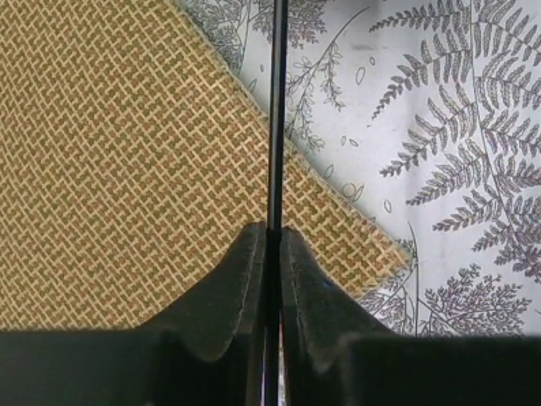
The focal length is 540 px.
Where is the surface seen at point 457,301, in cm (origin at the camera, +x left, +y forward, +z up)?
(-9.3, 26.5, -4.9)

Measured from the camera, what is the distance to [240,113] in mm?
271

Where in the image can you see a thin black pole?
(275, 75)

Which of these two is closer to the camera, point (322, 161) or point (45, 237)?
point (322, 161)

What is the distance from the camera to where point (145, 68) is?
28.7cm

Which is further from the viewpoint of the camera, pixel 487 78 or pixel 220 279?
pixel 487 78

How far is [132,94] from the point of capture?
11.44 inches

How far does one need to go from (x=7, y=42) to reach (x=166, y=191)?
147 millimetres

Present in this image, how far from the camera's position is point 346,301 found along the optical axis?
93mm

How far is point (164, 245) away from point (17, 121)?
12.6 centimetres

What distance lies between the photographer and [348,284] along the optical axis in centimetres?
27.7

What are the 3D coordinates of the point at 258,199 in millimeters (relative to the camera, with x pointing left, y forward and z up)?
(6, 274, 2)

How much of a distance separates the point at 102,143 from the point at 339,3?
15.2cm

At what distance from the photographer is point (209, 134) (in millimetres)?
278

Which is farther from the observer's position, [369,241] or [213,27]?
[213,27]

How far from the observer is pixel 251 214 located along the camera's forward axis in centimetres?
27.7

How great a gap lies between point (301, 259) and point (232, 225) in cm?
17.0

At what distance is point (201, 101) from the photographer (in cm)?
27.8
